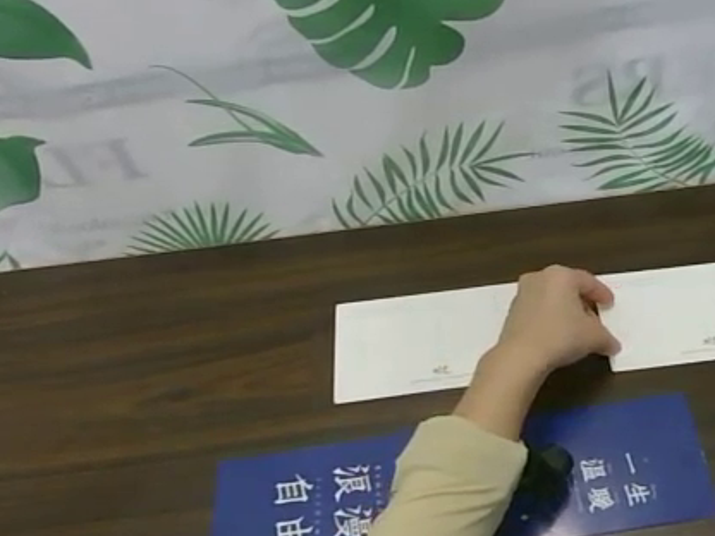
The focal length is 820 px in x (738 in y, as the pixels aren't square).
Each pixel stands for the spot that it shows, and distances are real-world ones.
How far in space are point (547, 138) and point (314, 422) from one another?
297 millimetres

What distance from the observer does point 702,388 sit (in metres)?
0.534

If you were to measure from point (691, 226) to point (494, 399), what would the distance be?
0.982 feet

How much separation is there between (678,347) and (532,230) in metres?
0.175

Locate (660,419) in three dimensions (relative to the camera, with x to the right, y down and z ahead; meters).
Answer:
(0.202, 0.115, 0.528)

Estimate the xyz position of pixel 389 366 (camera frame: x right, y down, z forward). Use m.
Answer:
(0.024, 0.078, 0.601)

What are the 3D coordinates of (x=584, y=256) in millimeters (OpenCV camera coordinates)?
(180, -10, 640)

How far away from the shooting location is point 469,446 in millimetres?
438

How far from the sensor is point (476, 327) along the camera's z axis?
0.604m

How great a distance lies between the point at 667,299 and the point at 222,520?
0.346 meters

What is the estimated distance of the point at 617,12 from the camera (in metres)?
0.547

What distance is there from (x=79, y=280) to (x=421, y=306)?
11.07 inches

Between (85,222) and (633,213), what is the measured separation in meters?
0.440

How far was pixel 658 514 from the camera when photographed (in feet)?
1.600

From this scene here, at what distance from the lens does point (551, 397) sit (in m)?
0.557

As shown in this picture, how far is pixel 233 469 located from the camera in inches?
22.89

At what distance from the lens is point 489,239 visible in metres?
0.677

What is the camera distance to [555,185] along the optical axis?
674mm
